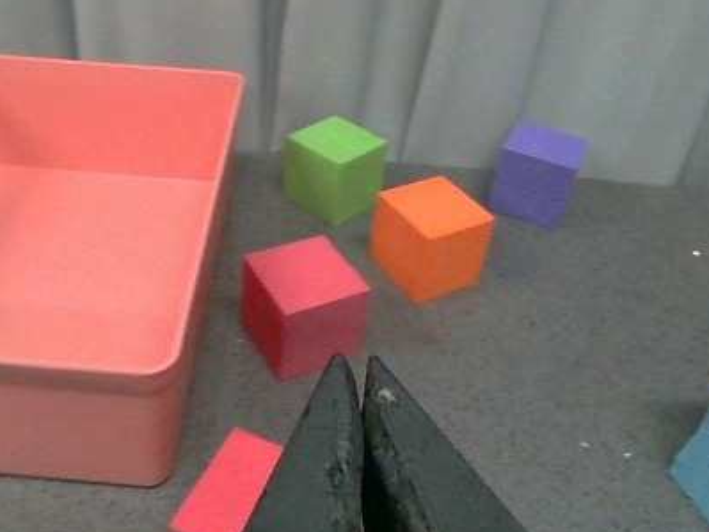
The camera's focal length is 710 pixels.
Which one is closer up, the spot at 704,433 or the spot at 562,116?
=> the spot at 704,433
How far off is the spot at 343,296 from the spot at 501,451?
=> ~12.9 cm
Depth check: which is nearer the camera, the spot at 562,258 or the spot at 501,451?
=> the spot at 501,451
